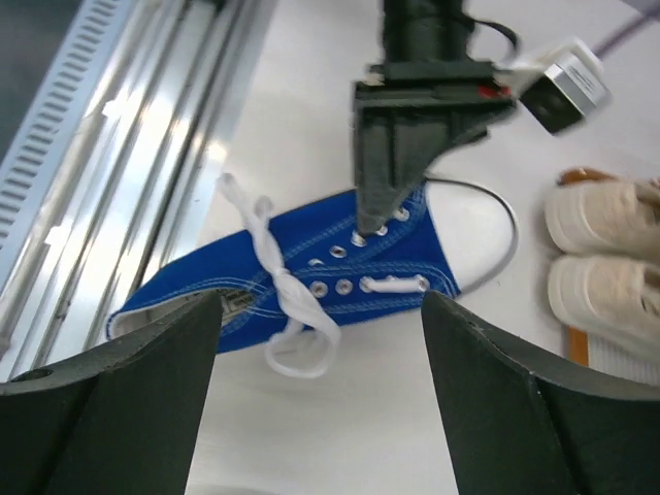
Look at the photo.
To blur out the blue shoe at (448, 239) for privacy, which half of the image can stay sharp, right or left? Answer: left
If the image were wrongly displayed as its mirror image, which way would one look from the white shoe at (611, 217) to find the blue shoe at (448, 239), left or right? Answer: right
Of the blue shoe at (448, 239) and the white shoe at (611, 217), is the blue shoe at (448, 239) the one that isn't nearer the camera? Answer: no
To place a caption next to the white shoe at (611, 217) inside the gap between the white shoe at (611, 217) and the gripper, should it sit to the right or left of the white shoe at (611, 217)? Answer: left
